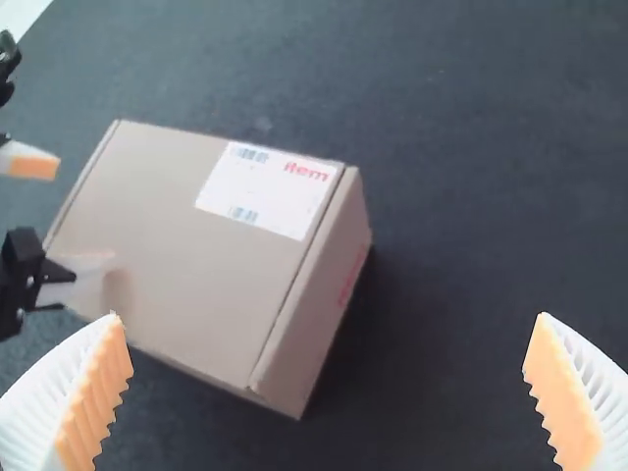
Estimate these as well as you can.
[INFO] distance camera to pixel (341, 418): 0.31 m
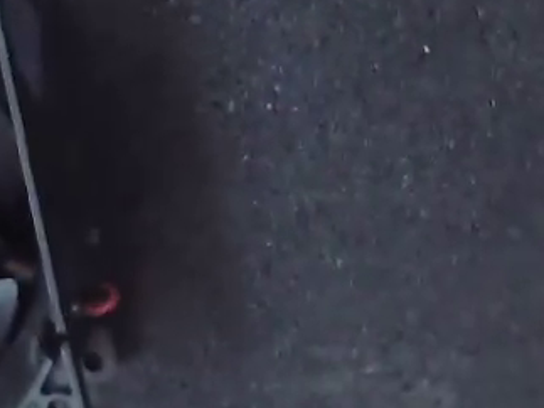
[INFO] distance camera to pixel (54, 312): 0.15 m
